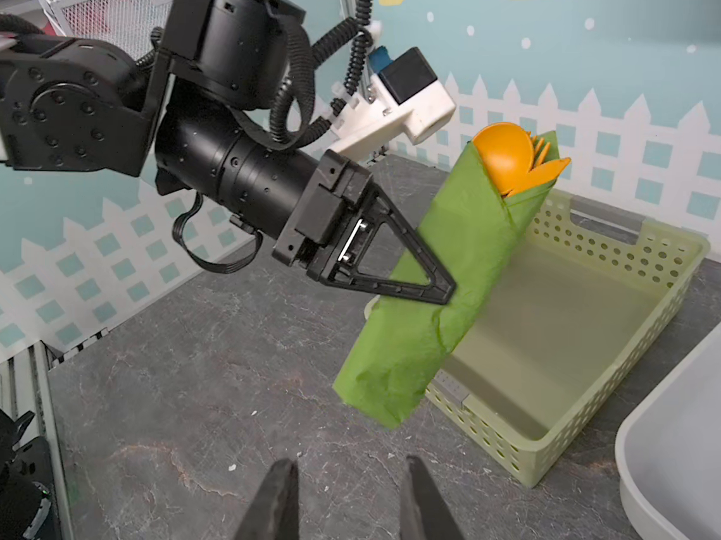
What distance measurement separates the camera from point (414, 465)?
0.09m

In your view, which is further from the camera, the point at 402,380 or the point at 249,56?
the point at 402,380

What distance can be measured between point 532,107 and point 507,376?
395 mm

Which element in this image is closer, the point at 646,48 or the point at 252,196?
the point at 252,196

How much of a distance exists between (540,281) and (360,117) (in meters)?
0.37

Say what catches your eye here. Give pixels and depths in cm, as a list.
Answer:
- basket (626, 253): 49.7 cm

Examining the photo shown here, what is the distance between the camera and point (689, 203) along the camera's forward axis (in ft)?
1.79

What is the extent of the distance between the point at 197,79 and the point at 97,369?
516 millimetres

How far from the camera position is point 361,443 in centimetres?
44.3

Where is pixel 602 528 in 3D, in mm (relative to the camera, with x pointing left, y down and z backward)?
(-190, 190, -351)

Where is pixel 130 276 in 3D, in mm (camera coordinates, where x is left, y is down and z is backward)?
(400, 9, -729)

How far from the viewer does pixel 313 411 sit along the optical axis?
48.1 cm

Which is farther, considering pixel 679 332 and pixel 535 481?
pixel 679 332

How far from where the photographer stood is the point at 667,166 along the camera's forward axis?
1.785 feet

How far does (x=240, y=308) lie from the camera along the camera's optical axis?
635 millimetres

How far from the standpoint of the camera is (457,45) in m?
0.68

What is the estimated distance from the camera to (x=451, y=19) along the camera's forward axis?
67.0 centimetres

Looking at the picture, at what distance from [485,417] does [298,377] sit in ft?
0.81
